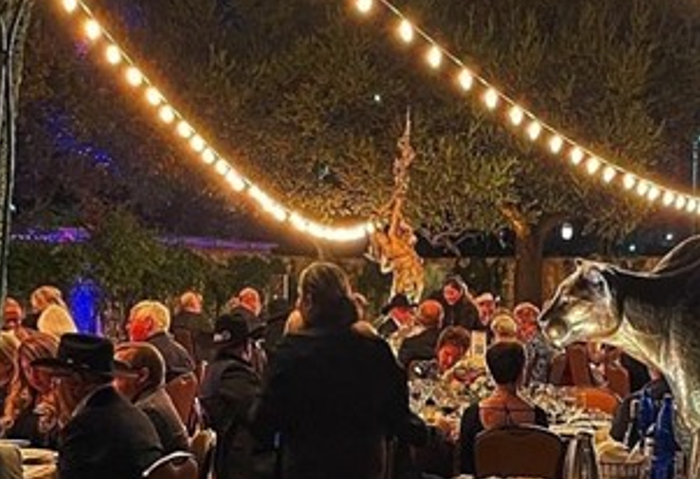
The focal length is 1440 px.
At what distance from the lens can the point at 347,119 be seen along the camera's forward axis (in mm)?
19106

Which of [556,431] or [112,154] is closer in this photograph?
[556,431]

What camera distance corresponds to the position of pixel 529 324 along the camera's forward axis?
34.0 ft

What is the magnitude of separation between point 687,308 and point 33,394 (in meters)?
3.71

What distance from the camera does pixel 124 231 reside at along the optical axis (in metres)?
18.9

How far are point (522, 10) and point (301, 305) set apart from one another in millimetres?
13901

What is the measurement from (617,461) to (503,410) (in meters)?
1.26

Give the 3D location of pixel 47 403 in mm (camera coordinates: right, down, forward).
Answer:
(-1356, 744, 6646)

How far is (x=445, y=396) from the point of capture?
8.11 metres

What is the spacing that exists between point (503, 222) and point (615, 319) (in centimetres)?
1698

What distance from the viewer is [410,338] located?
10.2 meters

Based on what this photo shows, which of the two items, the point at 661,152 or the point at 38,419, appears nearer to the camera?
the point at 38,419

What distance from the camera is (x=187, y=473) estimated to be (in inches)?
204

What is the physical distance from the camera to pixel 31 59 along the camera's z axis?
19.6 metres

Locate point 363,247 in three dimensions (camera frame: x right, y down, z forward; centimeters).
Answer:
(23, 14, 2367)

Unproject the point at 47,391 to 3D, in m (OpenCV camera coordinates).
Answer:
(-1.35, 0.69, 6.60)

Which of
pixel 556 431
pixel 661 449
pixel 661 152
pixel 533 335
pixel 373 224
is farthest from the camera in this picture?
pixel 661 152

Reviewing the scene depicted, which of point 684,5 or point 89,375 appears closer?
point 89,375

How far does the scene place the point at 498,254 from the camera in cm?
2456

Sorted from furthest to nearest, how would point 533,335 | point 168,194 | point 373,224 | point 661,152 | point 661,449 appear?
point 168,194, point 661,152, point 373,224, point 533,335, point 661,449

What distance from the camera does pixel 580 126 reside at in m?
18.1

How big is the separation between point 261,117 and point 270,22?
4.52 ft

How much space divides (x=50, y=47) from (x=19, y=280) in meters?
3.83
